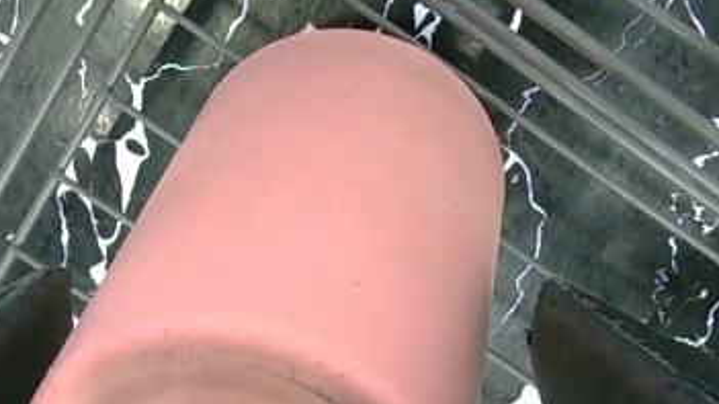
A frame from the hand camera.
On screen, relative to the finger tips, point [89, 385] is lower.
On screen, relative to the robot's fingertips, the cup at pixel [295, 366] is lower.
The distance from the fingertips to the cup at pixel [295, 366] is 0.056 m.
